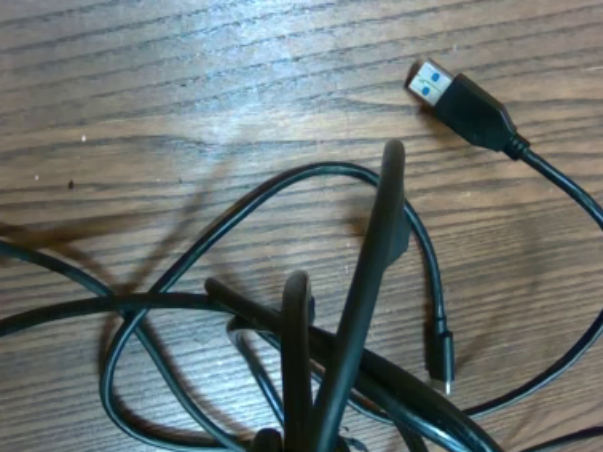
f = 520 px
Could you estimate how far the small connector at pixel [471, 112] is from the camera? Roughly is fine.
The small connector at pixel [471, 112] lies at roughly 19 cm from the camera.
What's the overall length of the small connector at pixel [471, 112]? Roughly is fine.
The estimate for the length of the small connector at pixel [471, 112] is 5 cm.
